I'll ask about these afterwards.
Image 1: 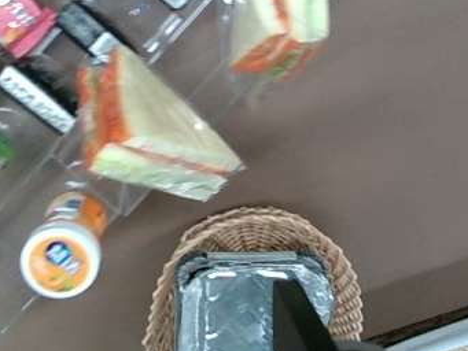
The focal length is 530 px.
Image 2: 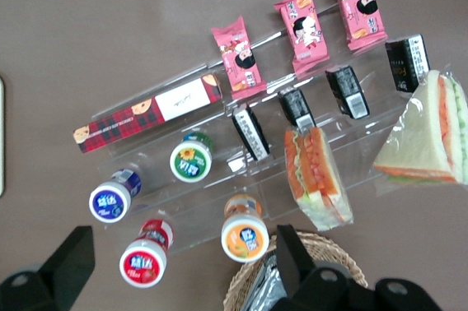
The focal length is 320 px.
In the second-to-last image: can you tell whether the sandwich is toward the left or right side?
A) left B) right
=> A
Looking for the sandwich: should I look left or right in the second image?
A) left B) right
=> B
